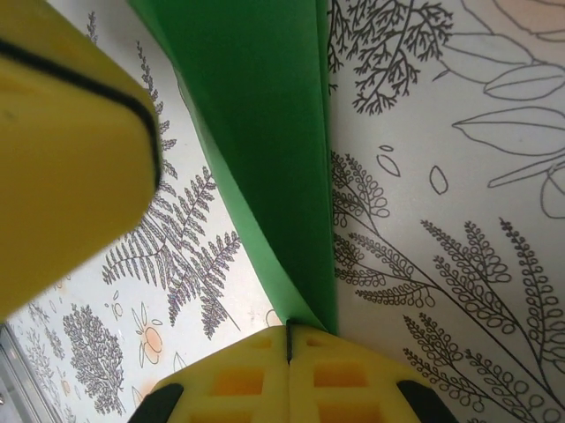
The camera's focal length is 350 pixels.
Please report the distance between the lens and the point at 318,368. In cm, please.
About 6.9 cm.
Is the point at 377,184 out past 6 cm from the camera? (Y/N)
Y
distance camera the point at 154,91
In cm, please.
Around 10.9 cm.
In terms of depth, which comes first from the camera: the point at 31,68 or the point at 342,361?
That's the point at 31,68.
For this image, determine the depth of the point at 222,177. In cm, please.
9.7 cm, roughly.
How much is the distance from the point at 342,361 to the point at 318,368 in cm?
About 0.5 cm, straight-line.
